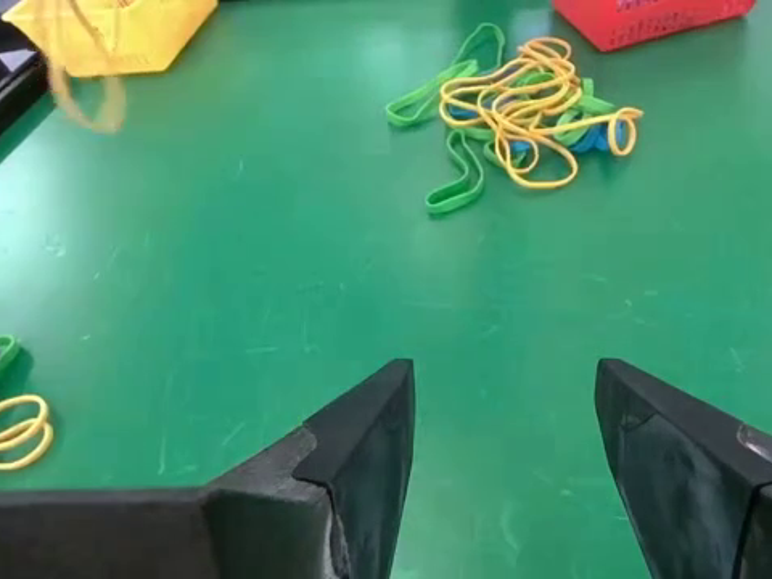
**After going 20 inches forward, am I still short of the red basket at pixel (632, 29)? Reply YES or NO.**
NO

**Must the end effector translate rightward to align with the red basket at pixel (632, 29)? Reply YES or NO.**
YES

